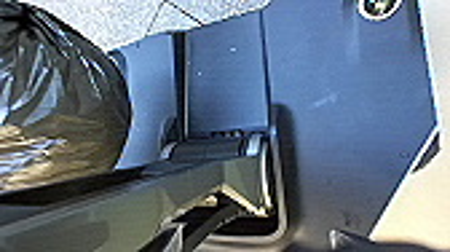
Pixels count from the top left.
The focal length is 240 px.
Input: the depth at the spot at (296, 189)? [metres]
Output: I'd estimate 0.40 metres.
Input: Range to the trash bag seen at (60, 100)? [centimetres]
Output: Close to 26 centimetres.
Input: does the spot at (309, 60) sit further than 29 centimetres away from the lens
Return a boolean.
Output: True
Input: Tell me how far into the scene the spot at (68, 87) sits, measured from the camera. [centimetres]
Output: Somewhere near 27 centimetres.
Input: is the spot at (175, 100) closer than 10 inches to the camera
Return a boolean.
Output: False
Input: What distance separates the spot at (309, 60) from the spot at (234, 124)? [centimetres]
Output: About 19 centimetres.
